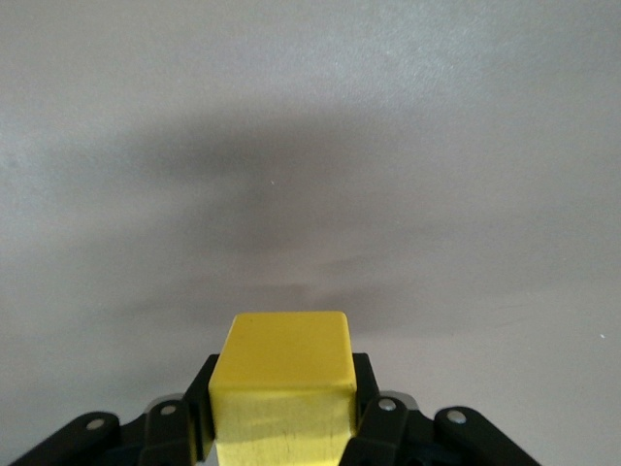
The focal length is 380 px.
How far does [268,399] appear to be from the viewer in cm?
12.3

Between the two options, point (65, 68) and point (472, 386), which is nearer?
point (65, 68)

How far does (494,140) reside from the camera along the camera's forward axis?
0.614 ft

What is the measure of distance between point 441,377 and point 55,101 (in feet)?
0.872

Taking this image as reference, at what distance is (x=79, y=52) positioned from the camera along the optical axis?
18.0 cm

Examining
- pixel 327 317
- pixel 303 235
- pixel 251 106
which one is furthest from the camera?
pixel 303 235

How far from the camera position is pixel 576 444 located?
0.811 ft

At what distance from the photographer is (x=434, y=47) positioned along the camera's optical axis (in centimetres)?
17.5

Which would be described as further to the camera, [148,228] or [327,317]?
[148,228]

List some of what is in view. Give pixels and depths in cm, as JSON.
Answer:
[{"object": "block", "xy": [282, 389], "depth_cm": 12.3}]

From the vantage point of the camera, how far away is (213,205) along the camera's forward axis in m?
0.202

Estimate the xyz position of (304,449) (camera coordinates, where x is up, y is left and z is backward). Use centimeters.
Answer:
(-7.4, 0.3, -12.9)

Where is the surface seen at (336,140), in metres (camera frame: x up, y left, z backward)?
(0.048, -0.012, -0.190)

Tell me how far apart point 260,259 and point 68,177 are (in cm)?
11.2

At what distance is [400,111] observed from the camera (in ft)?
0.604

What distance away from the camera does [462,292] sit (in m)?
0.214

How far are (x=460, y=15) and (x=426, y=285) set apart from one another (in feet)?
0.449

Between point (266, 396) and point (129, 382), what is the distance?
0.534 feet
